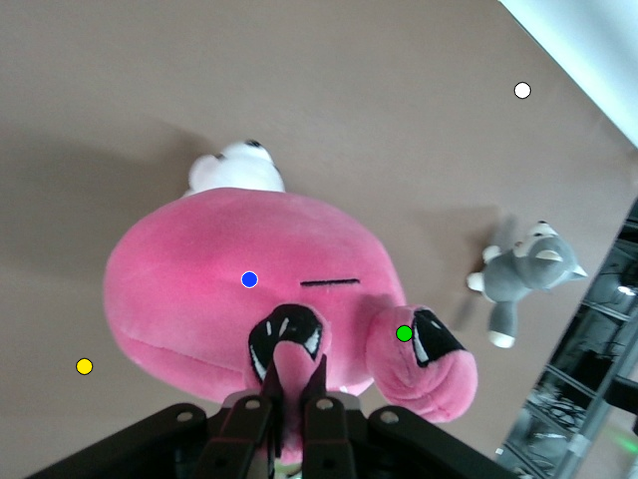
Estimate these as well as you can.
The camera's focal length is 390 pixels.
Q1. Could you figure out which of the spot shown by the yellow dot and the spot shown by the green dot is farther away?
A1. The spot shown by the yellow dot.

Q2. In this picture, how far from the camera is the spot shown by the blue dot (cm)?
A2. 18.5 centimetres.

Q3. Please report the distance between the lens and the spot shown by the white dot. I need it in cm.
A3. 75.2 centimetres.

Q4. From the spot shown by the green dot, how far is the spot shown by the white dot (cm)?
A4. 76.5 centimetres.

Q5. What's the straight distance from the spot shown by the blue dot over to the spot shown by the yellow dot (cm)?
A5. 48.5 centimetres.

